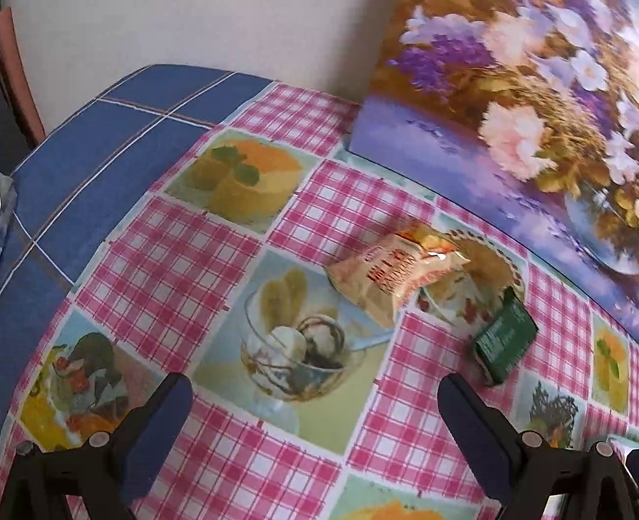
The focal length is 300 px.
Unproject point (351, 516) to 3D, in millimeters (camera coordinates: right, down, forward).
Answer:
(22, 165, 143)

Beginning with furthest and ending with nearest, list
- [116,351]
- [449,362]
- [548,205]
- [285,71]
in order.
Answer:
[285,71] → [548,205] → [449,362] → [116,351]

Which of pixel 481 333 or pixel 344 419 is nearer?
pixel 344 419

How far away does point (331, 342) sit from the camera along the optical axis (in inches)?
8.12

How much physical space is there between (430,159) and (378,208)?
0.080m

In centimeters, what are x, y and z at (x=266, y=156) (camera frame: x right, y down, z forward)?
(-5.3, -10.7, 29.5)

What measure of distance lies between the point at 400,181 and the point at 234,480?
30.5 cm

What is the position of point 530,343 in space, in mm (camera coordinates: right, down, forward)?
(177, 64, 200)

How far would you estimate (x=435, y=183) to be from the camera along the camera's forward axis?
295 millimetres

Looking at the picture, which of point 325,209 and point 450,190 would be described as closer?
point 325,209

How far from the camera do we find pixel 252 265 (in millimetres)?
229

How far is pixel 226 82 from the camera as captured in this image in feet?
1.245

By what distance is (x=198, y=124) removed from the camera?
1.042 ft

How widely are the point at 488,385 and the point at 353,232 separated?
17.1 cm

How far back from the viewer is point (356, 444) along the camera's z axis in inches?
6.72

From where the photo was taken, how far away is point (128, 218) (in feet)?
0.780

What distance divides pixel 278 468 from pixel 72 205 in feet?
1.044

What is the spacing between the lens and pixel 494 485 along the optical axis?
5.6cm

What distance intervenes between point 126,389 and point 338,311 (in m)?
0.168

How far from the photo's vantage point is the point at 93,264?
21.0cm

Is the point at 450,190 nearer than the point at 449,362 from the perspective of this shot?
No

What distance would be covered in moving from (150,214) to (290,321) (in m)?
0.162

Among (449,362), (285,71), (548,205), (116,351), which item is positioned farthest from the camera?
(285,71)
